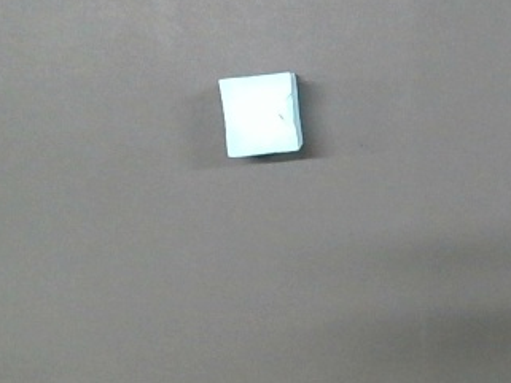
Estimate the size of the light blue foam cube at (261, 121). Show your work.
Physical size ≈ 6.1 cm
Edges: (257, 76), (265, 152)
Size in the image = √((265 − 257)² + (152 − 76)²) = 76 px
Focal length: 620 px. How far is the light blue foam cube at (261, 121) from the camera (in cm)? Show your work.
Depth = focal length × physical size ÷ size in the image = 620 × 6.1 ÷ 76 = 49.8 cm
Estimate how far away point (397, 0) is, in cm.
52.7
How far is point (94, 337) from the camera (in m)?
0.605
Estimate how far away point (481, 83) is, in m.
0.544
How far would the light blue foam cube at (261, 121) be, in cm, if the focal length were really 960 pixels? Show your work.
Depth = focal length × physical size ÷ size in the image = 960 × 6.1 ÷ 76 = 77.1 cm
